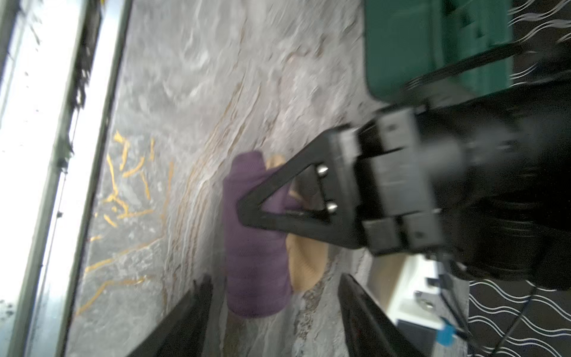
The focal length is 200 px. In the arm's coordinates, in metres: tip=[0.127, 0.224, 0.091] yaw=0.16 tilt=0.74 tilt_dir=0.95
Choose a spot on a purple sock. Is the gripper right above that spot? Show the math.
Purple sock: pixel (258, 285)
Going straight down, the gripper lands at: (229, 252)
Error right in the image ≈ 0.017 m
Error up in the image ≈ -0.021 m
Image right, in the arm's axes = (cos(yaw), sin(yaw)) = (cos(0.16), sin(0.16)) = (0.987, 0.159)
Image up, in the arm's axes = (-sin(yaw), cos(yaw)) = (-0.159, 0.987)
Move = error right × image right + error up × image up = 0.017 × (0.987, 0.159) + (-0.021) × (-0.159, 0.987) = (0.020, -0.018) m
Target = tip + move = (0.127, 0.224) + (0.020, -0.018) = (0.147, 0.206) m
Distance to move = √(0.020² + (-0.018)²) = 0.027 m
Lined up (within 0.02 m)? 0.027 ≥ 0.02, so no
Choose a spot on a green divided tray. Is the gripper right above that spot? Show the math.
Green divided tray: pixel (421, 35)
Going straight down, the gripper lands at: (229, 252)
Error right in the image ≈ 0.181 m
Error up in the image ≈ 0.184 m
Image right, in the arm's axes = (cos(yaw), sin(yaw)) = (cos(0.16), sin(0.16)) = (0.987, 0.159)
Image up, in the arm's axes = (-sin(yaw), cos(yaw)) = (-0.159, 0.987)
Move = error right × image right + error up × image up = 0.181 × (0.987, 0.159) + 0.184 × (-0.159, 0.987) = (0.149, 0.210) m
Target = tip + move = (0.127, 0.224) + (0.149, 0.210) = (0.276, 0.434) m
Distance to move = √(0.149² + 0.210²) = 0.257 m
Lined up (within 0.02 m)? 0.257 ≥ 0.02, so no
